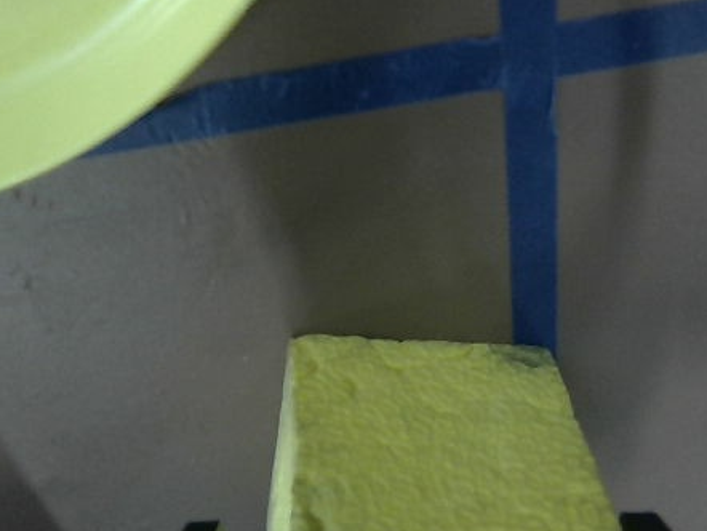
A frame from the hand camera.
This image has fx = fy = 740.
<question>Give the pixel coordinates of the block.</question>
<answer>(437, 493)</answer>
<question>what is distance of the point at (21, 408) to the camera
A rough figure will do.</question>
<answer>Roughly 0.17m</answer>
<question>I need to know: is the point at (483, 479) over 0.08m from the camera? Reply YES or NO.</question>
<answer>YES</answer>
